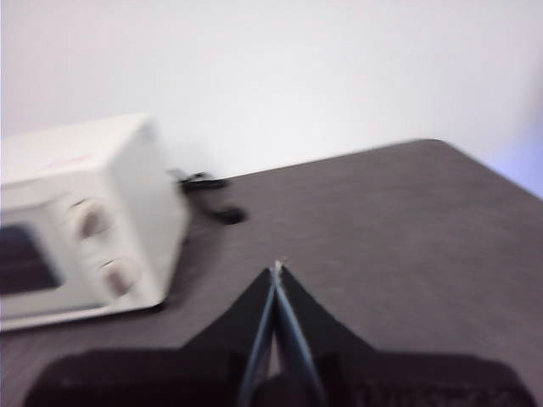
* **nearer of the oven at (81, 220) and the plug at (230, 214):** the oven
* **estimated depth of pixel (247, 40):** 68 centimeters
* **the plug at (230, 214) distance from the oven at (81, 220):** 28 centimeters
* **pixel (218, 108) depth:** 74 centimeters
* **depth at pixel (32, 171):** 37 centimeters
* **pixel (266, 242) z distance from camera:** 57 centimeters
